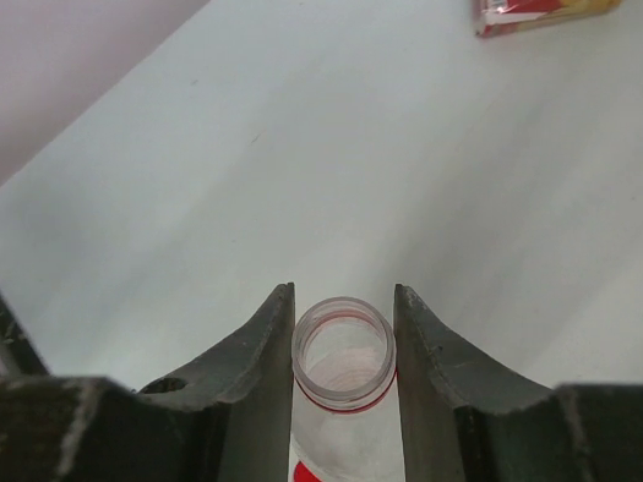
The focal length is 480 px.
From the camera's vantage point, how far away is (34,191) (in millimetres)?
605

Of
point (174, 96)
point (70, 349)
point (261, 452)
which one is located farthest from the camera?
point (174, 96)

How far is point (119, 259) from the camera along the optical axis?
518 millimetres

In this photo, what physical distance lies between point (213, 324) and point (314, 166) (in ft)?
0.61

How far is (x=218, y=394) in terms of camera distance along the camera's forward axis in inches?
2.80

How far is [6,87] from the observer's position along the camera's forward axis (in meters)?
0.62

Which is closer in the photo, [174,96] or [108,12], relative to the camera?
[174,96]

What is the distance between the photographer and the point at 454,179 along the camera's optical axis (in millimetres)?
443

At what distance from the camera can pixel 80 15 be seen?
2.055ft

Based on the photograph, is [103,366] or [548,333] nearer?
[548,333]

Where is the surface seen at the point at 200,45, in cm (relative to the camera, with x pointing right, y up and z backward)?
(-15.9, 25.6, -63.7)

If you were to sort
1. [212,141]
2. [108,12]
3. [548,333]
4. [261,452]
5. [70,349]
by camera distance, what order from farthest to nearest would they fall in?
[108,12] → [212,141] → [70,349] → [548,333] → [261,452]

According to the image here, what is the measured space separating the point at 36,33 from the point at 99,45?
7.6 centimetres

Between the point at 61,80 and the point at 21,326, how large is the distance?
0.34 m

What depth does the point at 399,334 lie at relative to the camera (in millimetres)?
124

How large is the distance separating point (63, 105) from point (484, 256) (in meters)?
0.60

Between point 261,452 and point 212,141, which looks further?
point 212,141

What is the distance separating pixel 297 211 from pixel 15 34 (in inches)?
16.66

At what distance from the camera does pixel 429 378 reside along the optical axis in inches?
3.15

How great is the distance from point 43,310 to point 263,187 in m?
0.27

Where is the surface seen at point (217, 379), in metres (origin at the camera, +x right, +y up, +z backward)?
(-0.017, -0.023, -0.080)

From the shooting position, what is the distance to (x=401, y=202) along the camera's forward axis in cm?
44.9

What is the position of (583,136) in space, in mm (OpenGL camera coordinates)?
(240, 96, -422)
